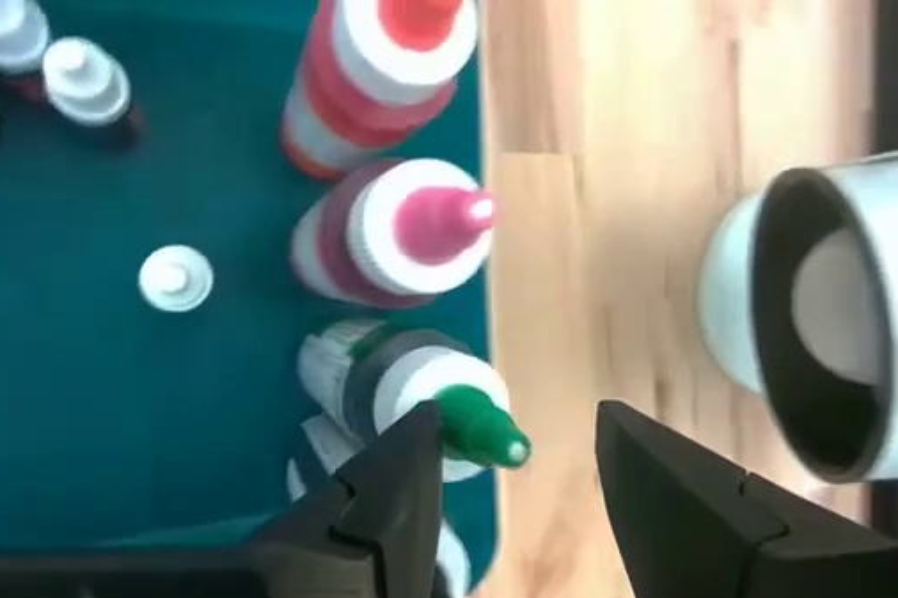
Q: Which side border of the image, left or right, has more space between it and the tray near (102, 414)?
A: right
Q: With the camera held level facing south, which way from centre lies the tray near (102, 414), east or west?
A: east
